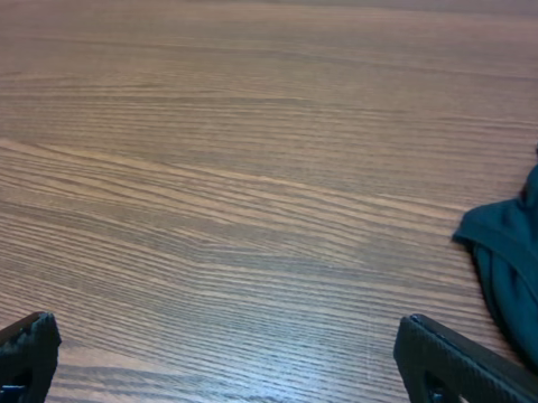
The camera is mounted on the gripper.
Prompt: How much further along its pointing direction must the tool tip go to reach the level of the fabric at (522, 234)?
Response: Around 12.7 cm forward.

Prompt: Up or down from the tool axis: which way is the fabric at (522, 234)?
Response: Move the gripper down.

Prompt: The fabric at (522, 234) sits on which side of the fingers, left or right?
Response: I'd say right.

